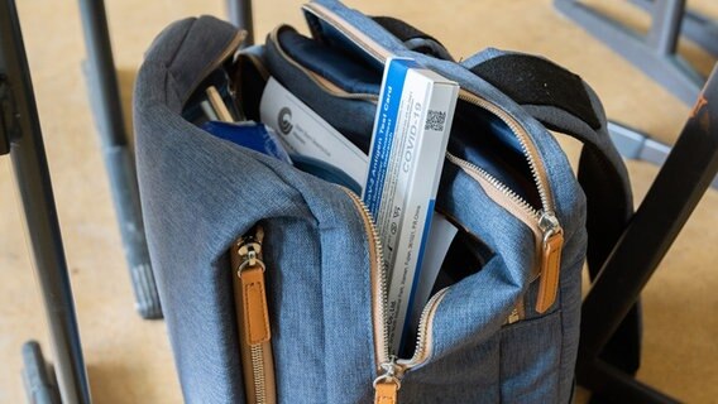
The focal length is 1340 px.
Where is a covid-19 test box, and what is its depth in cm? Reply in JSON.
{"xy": [406, 174], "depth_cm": 76.7}
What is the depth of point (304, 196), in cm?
72.7
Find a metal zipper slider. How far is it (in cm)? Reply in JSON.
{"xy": [253, 288], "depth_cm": 74.0}
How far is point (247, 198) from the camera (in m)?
0.727
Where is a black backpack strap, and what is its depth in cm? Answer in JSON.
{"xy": [593, 164], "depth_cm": 85.6}
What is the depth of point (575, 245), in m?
0.774
